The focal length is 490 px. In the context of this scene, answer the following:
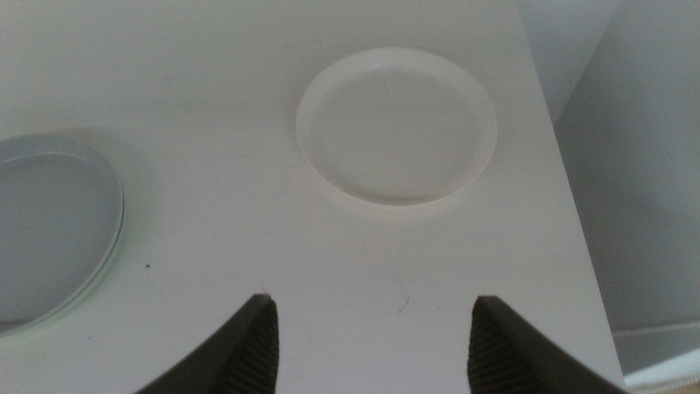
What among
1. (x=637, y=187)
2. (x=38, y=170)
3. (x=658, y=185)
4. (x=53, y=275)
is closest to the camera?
(x=53, y=275)

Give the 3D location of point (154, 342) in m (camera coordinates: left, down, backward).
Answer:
(0.153, 0.114, -0.388)

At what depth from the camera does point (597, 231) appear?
0.692 meters

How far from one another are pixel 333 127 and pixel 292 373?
22.7cm

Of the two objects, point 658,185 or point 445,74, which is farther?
point 658,185

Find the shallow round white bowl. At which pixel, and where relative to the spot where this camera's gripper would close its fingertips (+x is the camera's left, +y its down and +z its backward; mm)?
[396,125], offset (-38, -100, -359)

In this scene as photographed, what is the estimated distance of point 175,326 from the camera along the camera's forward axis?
393mm

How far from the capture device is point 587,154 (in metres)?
0.713

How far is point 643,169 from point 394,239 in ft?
1.147

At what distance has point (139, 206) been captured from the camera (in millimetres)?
444

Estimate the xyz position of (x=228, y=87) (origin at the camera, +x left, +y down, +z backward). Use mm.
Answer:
(125, -111, -506)

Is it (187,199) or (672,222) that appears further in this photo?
(672,222)

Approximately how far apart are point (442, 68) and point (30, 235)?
41.1 centimetres

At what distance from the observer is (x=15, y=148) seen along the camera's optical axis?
457 millimetres

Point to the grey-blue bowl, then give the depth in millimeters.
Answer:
[49,236], 426 millimeters

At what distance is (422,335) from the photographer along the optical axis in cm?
38.5

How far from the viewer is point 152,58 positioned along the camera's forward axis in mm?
525

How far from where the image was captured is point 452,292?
0.400 metres
